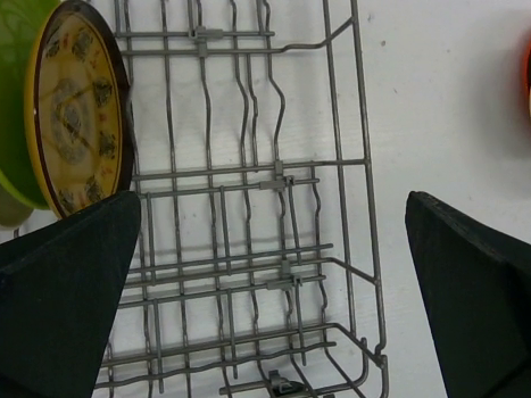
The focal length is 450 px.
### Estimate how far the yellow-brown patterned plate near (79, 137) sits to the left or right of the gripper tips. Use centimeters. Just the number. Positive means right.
-13.1

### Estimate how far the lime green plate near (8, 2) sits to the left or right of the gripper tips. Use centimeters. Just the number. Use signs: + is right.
-15.5

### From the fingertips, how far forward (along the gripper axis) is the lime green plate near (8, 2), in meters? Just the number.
0.143

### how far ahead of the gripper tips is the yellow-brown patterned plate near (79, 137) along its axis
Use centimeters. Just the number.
10.9

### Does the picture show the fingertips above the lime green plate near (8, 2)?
no

